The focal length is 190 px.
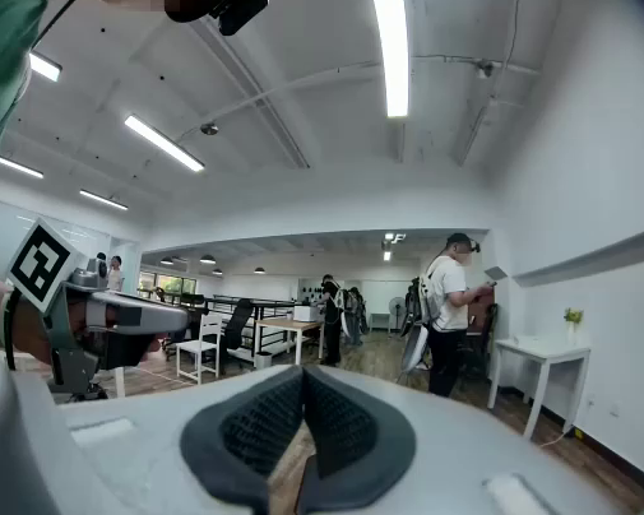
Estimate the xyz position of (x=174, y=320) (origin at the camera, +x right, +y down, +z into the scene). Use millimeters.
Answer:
(-156, 66, 162)

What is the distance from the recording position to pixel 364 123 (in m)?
2.548

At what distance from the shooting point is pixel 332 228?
3040 millimetres

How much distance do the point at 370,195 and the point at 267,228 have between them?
188.5 centimetres

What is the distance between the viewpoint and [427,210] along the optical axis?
2.652m

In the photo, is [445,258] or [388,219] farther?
[388,219]

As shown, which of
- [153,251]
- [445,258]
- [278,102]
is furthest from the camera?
[153,251]

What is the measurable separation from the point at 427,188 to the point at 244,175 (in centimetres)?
362.3

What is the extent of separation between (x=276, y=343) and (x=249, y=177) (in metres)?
3.729

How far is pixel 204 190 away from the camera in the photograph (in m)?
4.232

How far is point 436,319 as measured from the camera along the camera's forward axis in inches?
58.27

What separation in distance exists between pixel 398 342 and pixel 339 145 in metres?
5.685

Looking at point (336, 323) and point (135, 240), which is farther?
point (135, 240)

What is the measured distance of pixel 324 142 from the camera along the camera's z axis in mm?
3028

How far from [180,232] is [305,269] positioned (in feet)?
11.931

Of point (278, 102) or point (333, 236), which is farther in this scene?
point (333, 236)

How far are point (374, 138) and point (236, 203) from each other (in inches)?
115.52

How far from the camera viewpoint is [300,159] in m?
3.249

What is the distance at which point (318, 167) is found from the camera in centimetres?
337.8

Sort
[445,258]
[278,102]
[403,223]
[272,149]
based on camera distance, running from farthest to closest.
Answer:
[272,149] > [403,223] > [278,102] > [445,258]

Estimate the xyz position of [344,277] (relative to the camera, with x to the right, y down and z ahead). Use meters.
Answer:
(0.774, 0.659, 6.384)

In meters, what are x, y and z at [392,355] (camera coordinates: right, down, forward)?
(1.690, 2.271, 4.096)

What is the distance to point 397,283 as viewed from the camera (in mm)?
5848
